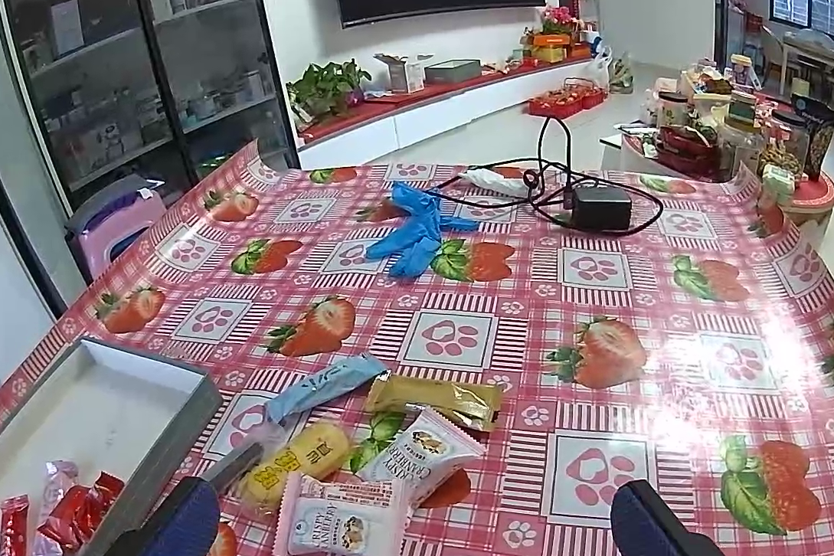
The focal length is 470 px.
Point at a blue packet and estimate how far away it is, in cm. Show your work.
Location: (337, 379)
Edge pixels: (266, 415), (377, 359)
Span in the image = sqrt((377 - 266)^2 + (415 - 359)^2) = 124 px
Physical span: about 9.5 cm
Distance = focal length * physical span / span in the image = 470 * 9.5 / 124 = 36.0 cm
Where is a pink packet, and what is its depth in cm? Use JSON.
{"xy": [358, 518], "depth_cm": 25.5}
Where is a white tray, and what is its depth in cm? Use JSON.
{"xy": [116, 410], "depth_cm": 36.7}
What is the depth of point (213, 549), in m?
0.27
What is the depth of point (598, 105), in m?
2.81
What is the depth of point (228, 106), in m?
1.52
